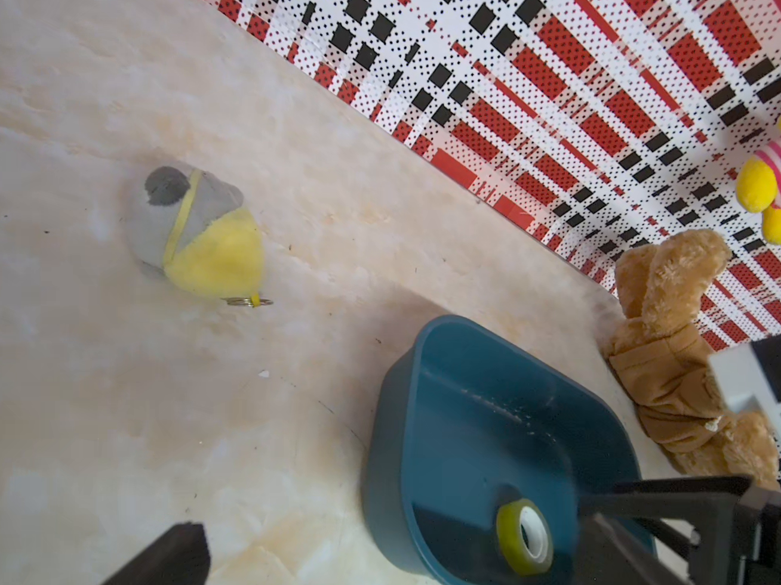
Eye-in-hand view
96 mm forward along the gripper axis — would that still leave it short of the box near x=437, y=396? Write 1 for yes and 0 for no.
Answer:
1
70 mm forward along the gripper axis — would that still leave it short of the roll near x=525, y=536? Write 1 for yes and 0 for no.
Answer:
1
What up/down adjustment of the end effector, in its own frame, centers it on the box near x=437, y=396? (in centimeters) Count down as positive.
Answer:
12.1
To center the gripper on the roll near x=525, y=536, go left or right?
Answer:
right
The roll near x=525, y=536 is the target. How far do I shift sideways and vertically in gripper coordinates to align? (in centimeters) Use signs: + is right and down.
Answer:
(10.8, 20.5)
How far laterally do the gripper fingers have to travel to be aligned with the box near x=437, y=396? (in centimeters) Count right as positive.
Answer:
3.9
